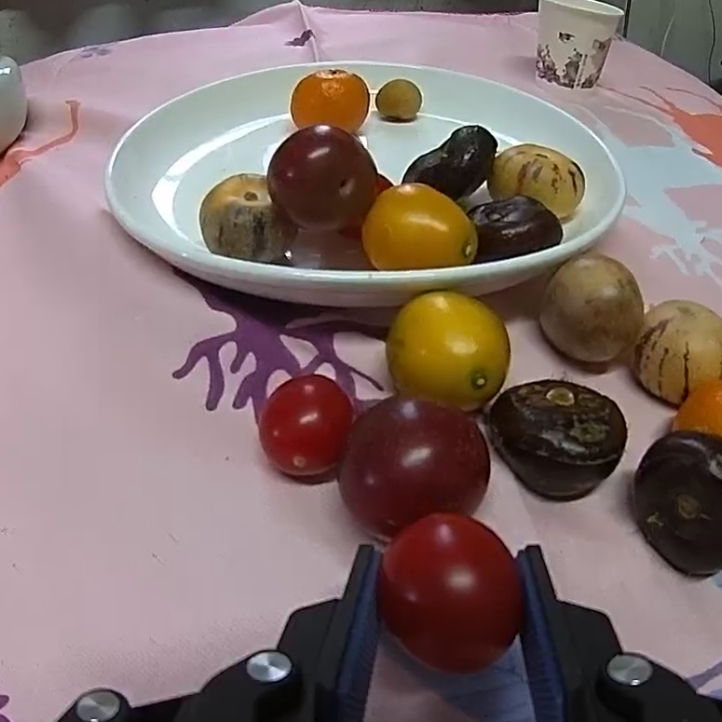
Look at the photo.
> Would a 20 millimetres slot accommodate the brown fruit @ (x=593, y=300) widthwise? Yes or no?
No
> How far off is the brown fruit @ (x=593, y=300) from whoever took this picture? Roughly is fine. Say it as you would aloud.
One hundred ninety-three millimetres
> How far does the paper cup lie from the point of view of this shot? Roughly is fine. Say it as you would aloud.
Three hundred sixty-four millimetres
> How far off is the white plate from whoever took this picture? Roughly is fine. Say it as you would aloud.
Two hundred eighty-eight millimetres
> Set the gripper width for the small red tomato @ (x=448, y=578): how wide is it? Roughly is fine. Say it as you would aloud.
Twenty-eight millimetres
